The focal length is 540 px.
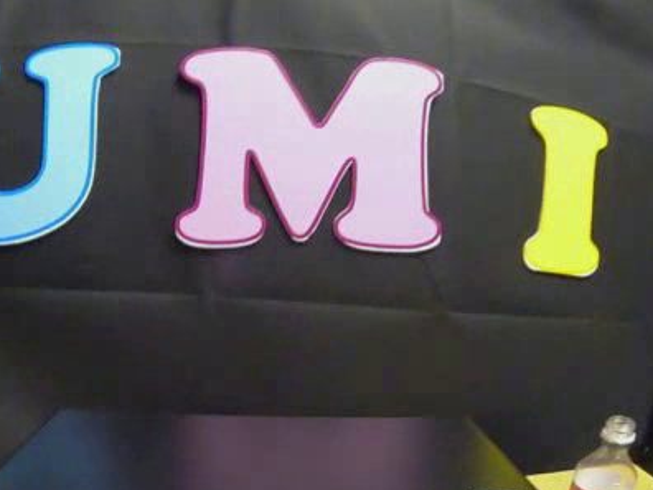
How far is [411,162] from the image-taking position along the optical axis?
2.435 feet

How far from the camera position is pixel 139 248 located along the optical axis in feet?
2.140

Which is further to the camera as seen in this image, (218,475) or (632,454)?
(632,454)

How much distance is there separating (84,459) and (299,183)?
506mm

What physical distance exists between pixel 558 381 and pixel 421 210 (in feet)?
1.286

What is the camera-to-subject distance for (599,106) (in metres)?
0.845

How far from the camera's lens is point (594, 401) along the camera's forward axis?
2.704 ft

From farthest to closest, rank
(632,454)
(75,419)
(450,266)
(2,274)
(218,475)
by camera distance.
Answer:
(632,454), (450,266), (2,274), (75,419), (218,475)

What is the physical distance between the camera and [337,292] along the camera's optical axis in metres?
0.710

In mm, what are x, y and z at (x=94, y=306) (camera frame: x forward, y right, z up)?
(635, -292, -81)

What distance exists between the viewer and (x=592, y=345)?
2.693 ft

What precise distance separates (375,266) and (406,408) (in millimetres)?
236

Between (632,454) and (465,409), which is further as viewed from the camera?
(632,454)

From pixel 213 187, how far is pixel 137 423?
413 millimetres

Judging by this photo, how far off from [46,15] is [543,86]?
0.752m

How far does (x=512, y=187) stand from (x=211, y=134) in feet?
1.440

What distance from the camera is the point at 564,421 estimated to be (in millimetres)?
806

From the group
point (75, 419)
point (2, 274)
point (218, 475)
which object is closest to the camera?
point (218, 475)

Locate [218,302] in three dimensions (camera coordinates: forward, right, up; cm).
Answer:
(67.3, -13.7, -8.2)

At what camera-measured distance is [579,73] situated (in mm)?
838

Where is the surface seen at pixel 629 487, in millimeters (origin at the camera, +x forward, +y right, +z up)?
(374, 275, -222)

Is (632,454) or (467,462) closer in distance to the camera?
(467,462)

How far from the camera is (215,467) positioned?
273 millimetres
